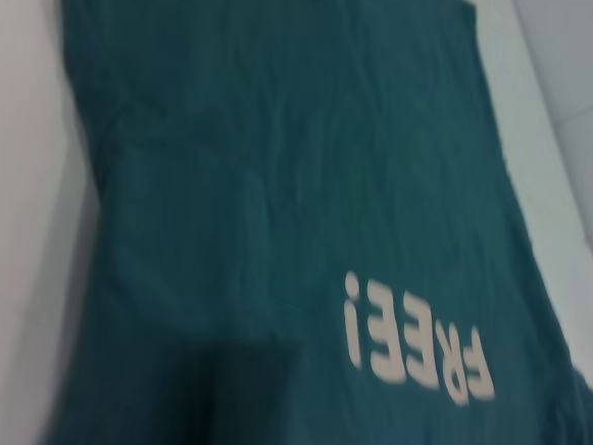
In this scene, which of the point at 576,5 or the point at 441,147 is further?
the point at 576,5

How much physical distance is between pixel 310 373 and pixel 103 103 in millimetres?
153

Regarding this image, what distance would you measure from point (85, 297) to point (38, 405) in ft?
0.127

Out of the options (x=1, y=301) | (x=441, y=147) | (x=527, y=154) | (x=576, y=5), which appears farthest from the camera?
(x=576, y=5)

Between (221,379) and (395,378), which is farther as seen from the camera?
(395,378)

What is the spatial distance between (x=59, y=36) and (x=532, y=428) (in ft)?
1.366

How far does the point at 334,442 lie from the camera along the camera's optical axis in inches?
11.48

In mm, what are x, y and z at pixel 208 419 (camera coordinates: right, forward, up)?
(-32, 230, -73)

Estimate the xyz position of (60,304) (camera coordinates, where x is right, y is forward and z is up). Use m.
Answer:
(-0.079, 0.212, -0.028)

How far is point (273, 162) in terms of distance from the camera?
332 millimetres

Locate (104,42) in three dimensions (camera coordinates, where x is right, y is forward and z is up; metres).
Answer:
(-0.080, 0.261, 0.075)

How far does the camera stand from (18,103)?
0.226 metres

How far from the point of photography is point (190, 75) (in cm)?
30.3

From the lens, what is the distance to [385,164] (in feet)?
1.447

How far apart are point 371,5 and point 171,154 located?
0.322m

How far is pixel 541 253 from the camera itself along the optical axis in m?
0.664

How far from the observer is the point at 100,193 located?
24.1 cm

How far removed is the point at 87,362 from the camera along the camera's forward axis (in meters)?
0.199

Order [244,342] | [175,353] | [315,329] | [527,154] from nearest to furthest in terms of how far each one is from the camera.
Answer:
[175,353] < [244,342] < [315,329] < [527,154]

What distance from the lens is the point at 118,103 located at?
25.5 cm

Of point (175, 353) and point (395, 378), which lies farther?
point (395, 378)

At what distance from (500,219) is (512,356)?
0.147 meters

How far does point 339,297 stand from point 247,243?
77 millimetres
